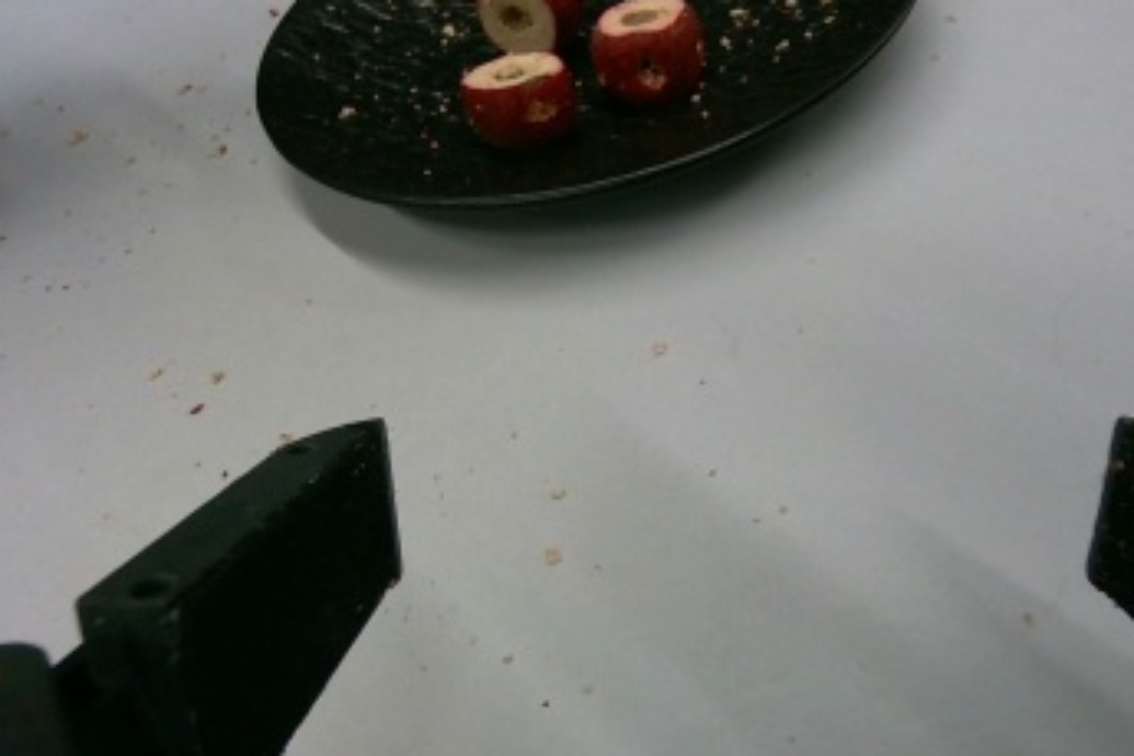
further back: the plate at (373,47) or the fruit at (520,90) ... plate
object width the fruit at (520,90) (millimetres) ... 27
